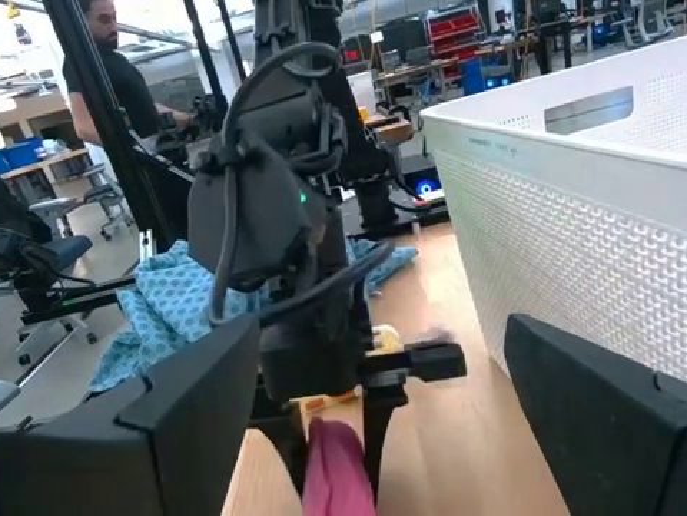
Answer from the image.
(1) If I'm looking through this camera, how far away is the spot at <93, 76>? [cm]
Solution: 66.6cm
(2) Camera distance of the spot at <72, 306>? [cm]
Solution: 80.0cm
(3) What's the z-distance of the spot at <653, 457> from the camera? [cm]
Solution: 6.3cm
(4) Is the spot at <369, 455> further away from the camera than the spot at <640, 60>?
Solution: nope
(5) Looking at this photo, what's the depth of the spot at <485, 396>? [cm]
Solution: 36.4cm
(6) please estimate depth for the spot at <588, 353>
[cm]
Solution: 8.3cm
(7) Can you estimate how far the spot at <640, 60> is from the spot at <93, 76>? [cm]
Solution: 67.7cm
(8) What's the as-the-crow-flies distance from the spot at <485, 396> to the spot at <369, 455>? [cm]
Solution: 11.7cm
